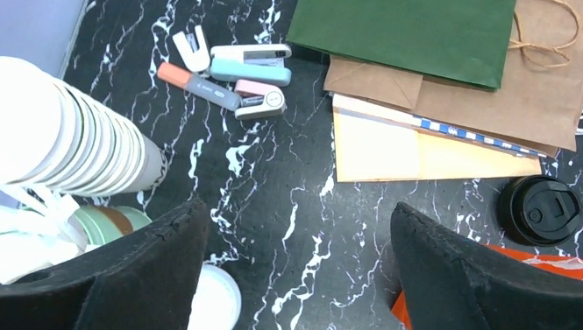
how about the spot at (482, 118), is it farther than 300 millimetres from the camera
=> Yes.
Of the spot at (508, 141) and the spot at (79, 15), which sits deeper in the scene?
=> spot at (79, 15)
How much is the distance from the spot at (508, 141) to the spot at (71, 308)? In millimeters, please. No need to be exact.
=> 501
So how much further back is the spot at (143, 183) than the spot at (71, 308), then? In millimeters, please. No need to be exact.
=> 365
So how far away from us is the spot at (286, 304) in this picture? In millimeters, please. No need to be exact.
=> 472
